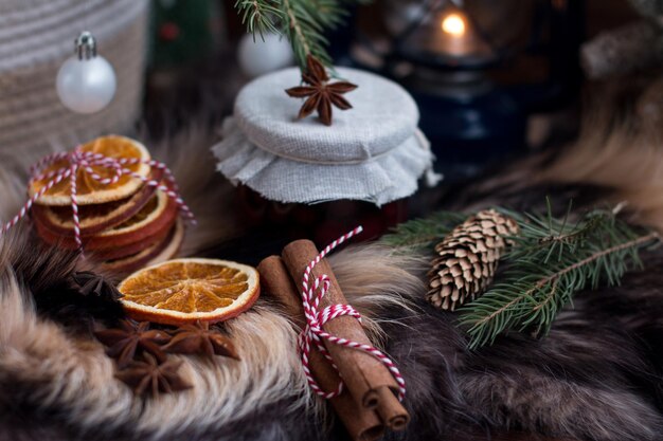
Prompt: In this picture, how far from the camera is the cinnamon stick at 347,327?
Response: 494 mm

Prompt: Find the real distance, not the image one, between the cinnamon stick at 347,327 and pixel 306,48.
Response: 141 mm

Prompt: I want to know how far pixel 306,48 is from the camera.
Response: 554 mm

